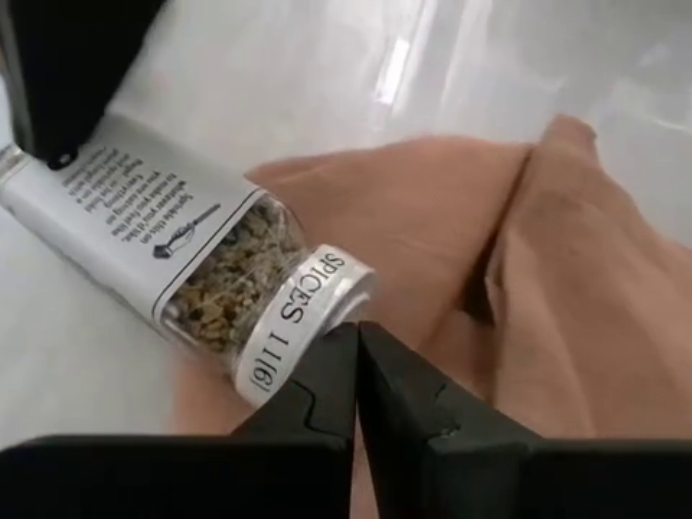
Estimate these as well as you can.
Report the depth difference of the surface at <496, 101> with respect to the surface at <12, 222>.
55 mm

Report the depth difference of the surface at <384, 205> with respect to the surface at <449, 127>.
-47 mm

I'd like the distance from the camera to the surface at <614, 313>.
151 mm

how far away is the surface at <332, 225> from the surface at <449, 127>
84 mm

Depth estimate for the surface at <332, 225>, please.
153 mm

